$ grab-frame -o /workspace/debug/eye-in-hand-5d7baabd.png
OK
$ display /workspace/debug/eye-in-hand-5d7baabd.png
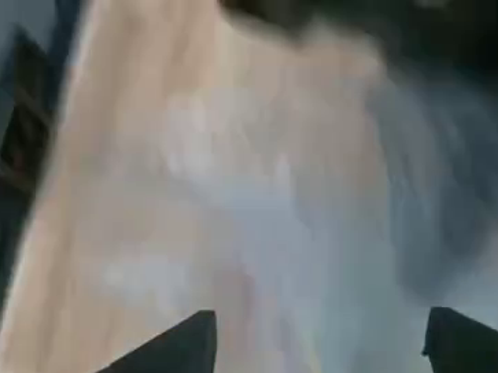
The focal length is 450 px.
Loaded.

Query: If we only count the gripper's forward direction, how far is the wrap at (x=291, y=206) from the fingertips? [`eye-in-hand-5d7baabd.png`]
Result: 17.7cm
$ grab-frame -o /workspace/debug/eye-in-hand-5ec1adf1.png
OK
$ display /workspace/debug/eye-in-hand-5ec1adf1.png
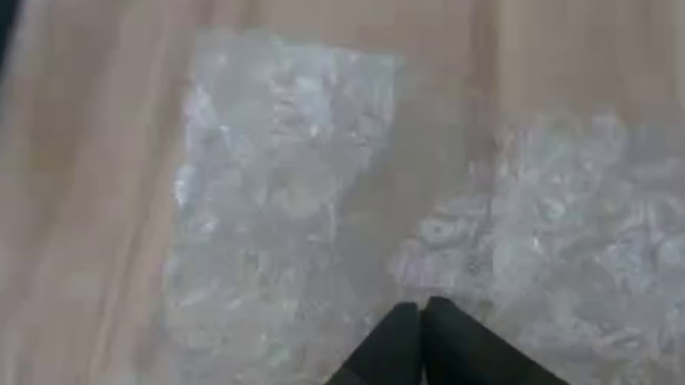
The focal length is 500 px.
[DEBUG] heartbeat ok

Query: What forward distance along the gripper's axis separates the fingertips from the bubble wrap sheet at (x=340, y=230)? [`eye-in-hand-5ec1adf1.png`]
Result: 1.8cm
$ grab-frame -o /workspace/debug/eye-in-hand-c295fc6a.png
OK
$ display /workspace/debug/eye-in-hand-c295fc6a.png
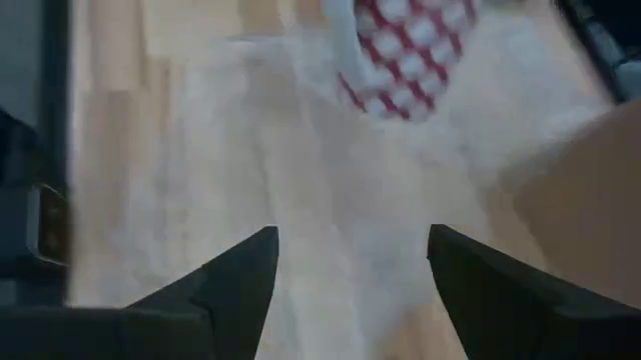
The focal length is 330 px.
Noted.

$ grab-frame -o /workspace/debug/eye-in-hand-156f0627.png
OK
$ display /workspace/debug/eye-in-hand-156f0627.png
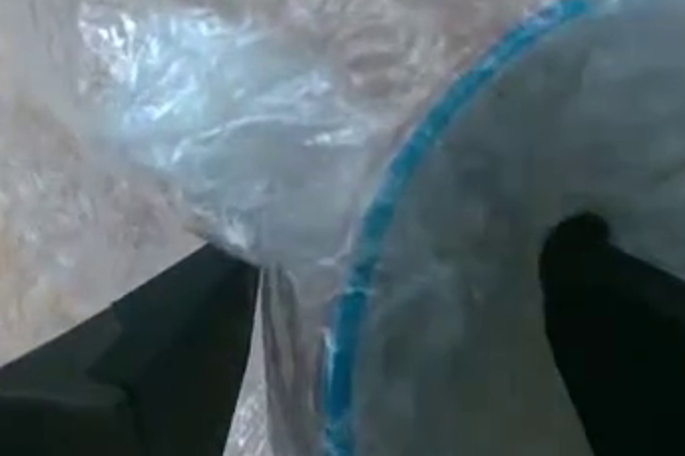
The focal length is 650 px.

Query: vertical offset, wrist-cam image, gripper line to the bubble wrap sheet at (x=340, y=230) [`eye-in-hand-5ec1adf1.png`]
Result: up: 1.3cm
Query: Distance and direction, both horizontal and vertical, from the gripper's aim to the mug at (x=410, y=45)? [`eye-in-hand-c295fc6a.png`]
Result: right: 3.8cm, up: 6.3cm
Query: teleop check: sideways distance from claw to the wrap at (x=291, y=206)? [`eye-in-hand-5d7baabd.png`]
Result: left: 0.2cm
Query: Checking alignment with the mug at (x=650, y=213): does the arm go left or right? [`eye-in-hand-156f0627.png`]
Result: right
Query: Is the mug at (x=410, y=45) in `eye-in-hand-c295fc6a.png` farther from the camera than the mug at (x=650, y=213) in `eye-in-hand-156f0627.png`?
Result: yes
